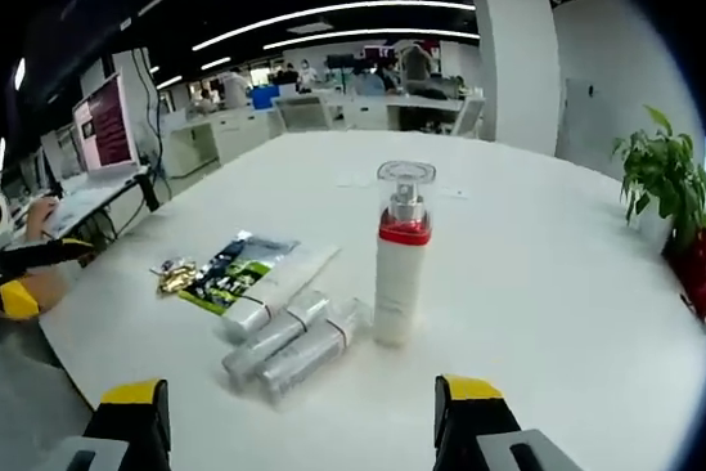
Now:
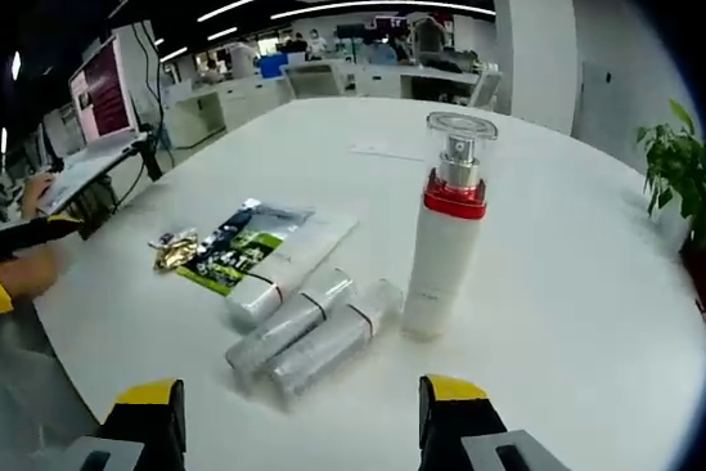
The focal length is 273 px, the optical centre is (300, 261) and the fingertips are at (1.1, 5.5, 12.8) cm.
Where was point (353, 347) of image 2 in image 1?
[328, 353]
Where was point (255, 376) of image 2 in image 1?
[247, 378]
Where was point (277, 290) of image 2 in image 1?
[266, 309]
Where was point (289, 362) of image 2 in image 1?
[278, 367]
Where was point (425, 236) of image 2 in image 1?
[382, 262]
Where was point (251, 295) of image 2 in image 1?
[244, 314]
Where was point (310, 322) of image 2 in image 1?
[293, 334]
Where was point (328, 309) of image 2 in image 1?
[309, 323]
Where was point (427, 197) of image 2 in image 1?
[382, 231]
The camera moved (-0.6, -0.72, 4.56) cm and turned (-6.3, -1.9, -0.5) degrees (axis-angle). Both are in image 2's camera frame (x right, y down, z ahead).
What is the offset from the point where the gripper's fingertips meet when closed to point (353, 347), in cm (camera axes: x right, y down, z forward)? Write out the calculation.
Match in image 1: (328, 353)
Lens distortion: small
Without the rotation = (328, 353) rotated by (6.3, 1.9, 0.5) degrees = (336, 321)
Parallax in y = 321 - 347 = -26 px
Pixels from centre = 321 - 261 = 60 px
Depth = (focal length * move down - pixels from centre * move ahead) / parallax = (273 * (-0.72) - 60 * 4.56) / (-26) = (-196.56 - 273.6) / (-26) = -470.16 / (-26) = 18.1 cm
Right of the camera ≈ 3.7 cm
Down from the camera ≈ 6.0 cm
From the fingertips = (right, down, depth) - fingertips = (3.7, 6.0, 18.1) - (1.1, 5.5, 12.8) = (2.6, 0.5, 5.3) cm
Between the fingers? no
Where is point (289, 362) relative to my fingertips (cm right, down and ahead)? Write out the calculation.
Match in image 1: (278, 367)
Lens distortion: small
Without the rotation = (278, 367) rotated by (6.3, 1.9, 0.5) degrees = (287, 333)
Parallax in y = 333 - 362 = -29 px
Pixels from centre = 333 - 261 = 72 px
Depth = (focal length * move down - pixels from centre * move ahead) / parallax = (273 * (-0.72) - 72 * 4.56) / (-29) = (-196.56 - 328.32) / (-29) = -524.88 / (-29) = 18.1 cm
Right of the camera ≈ -0.8 cm
Down from the camera ≈ 7.0 cm
From the fingertips = (right, down, depth) - fingertips = (-0.8, 7.0, 18.1) - (1.1, 5.5, 12.8) = (-1.9, 1.5, 5.3) cm
Between the fingers? no
